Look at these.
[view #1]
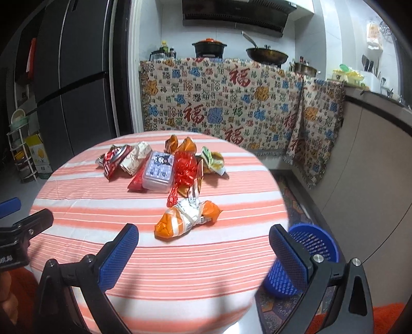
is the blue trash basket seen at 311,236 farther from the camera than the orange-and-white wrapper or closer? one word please farther
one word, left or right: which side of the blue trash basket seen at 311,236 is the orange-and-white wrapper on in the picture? left
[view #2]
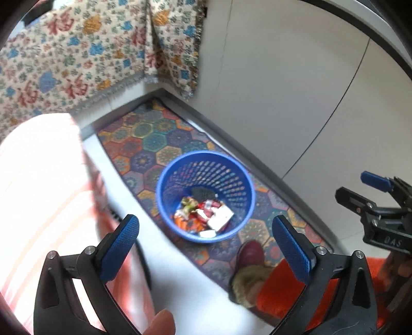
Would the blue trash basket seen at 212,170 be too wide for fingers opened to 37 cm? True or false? False.
